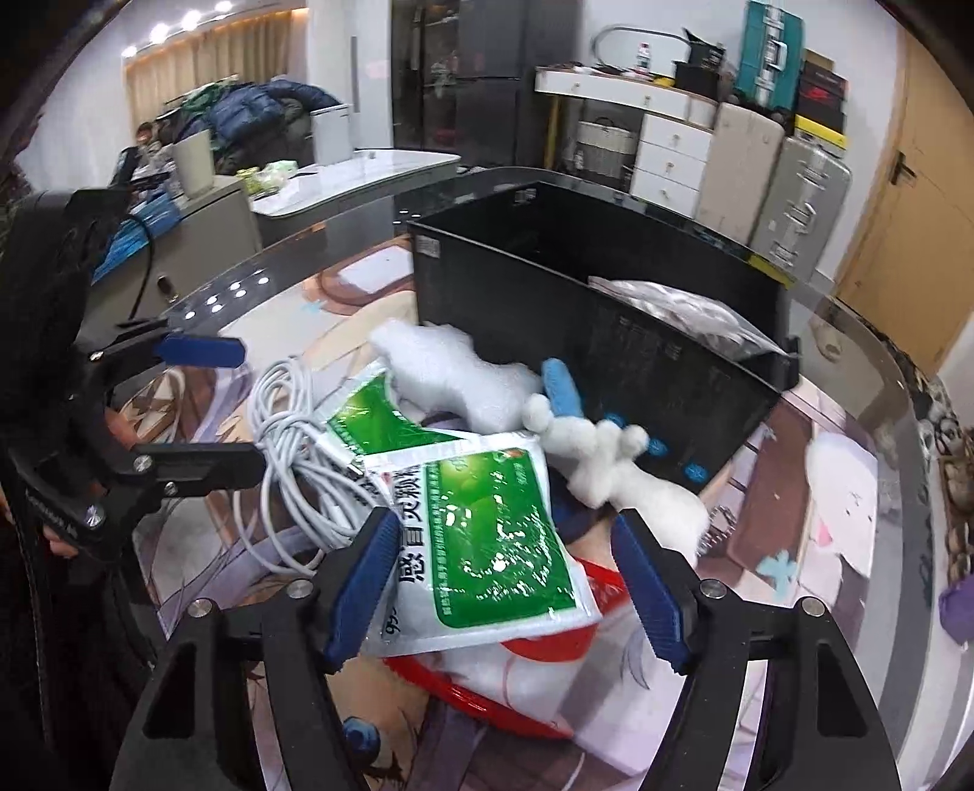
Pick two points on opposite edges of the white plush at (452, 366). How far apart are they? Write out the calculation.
True size ≈ 4.2 cm
Edges: (427, 413), (469, 337)
Size in the image = √((469 - 427)² + (413 - 337)²) = 87 px
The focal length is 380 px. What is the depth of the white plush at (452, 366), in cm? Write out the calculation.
Distance from the camera = focal length × true size / size in the image = 380 × 4.2 / 87 = 18.3 cm
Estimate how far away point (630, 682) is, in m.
0.108
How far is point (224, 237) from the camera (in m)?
0.487
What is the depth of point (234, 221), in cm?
48.4
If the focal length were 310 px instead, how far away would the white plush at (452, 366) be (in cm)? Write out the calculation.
Distance from the camera = focal length × true size / size in the image = 310 × 4.2 / 87 = 15.0 cm
